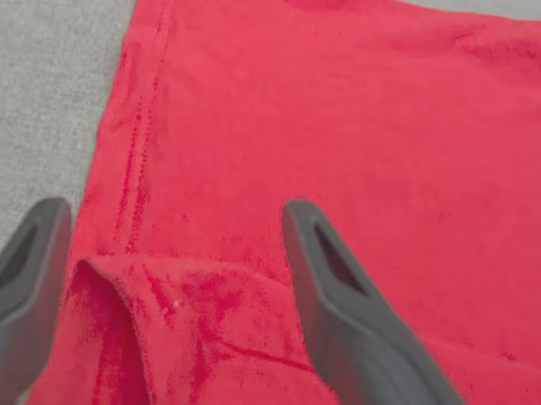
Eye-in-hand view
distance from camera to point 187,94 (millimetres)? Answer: Estimated at 205 millimetres.
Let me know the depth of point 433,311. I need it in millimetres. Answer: It's 183 millimetres away.
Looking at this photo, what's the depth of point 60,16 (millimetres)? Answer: It's 220 millimetres away.
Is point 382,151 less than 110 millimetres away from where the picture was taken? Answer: no
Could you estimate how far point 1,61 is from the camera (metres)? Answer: I'd say 0.191 metres.
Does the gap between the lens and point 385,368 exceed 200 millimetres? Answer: no
